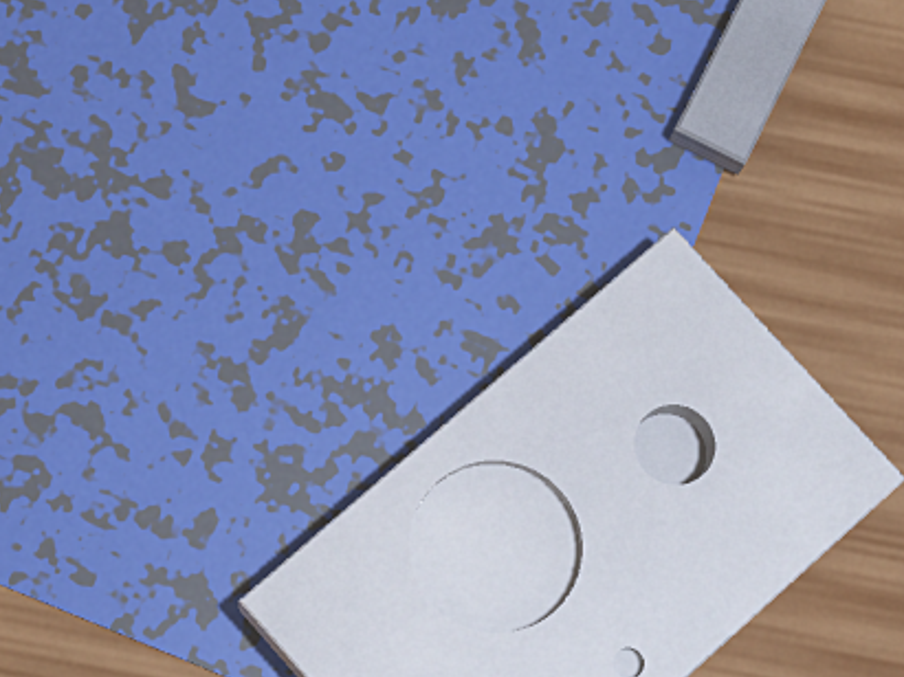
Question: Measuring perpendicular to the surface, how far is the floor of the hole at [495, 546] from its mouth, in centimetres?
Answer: 0.5

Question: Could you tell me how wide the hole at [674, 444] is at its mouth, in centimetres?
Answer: 1.7

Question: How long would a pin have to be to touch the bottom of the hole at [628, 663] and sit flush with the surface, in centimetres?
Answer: 0.3

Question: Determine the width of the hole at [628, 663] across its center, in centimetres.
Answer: 0.7

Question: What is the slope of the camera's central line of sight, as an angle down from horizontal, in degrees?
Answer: 75

